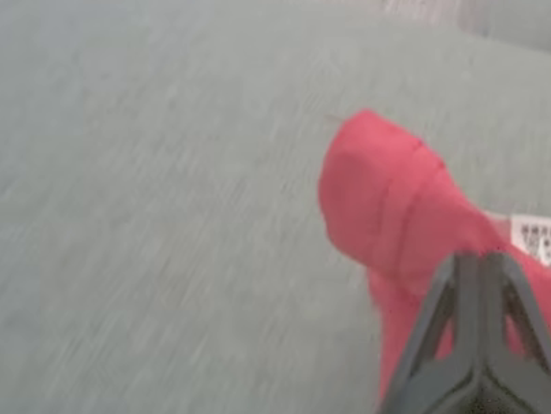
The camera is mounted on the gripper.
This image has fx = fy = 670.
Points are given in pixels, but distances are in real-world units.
A straight line from pixel (15, 25) to pixel (10, 53) would be 0.023 m long.
A string stretched from pixel (336, 198) to pixel (30, 306) would measure 0.112 m.
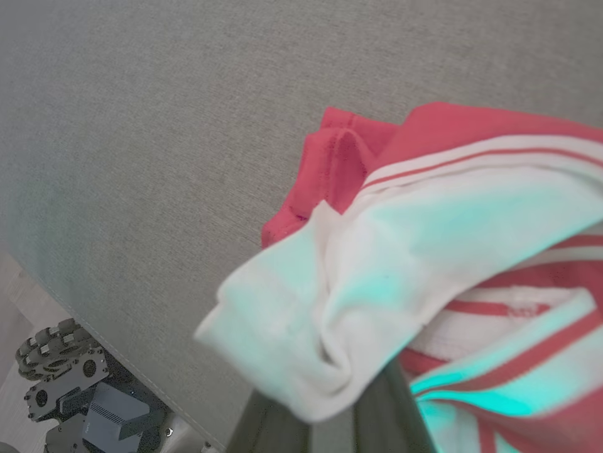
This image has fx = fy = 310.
A straight line from pixel (216, 210) to pixel (16, 197) would be 0.230 m long.
A string stretched from pixel (35, 129) to pixel (81, 287) would measure 0.172 m.
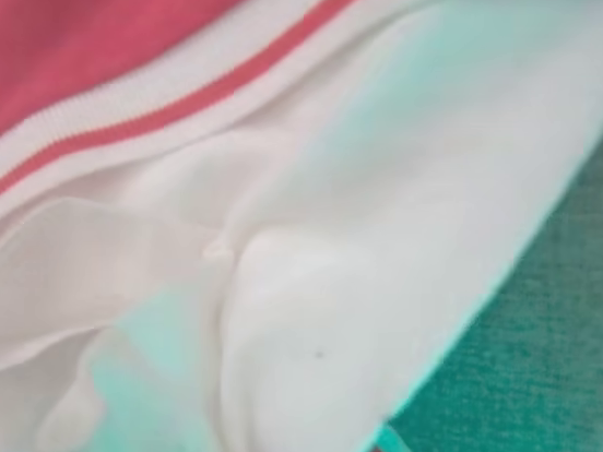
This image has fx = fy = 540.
A straight line from pixel (212, 3) to pixel (0, 419) would be 0.086 m long.
A string stretched from pixel (106, 75) to pixel (151, 109) would measure 0.012 m.
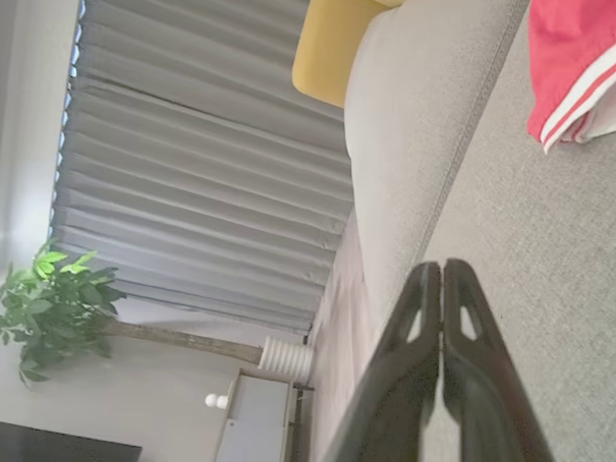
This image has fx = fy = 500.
A straight line from pixel (548, 274) to pixel (255, 203) would be 3.851 m long.
A string stretched from pixel (313, 245) to pixel (223, 282) would measure 0.772 m.
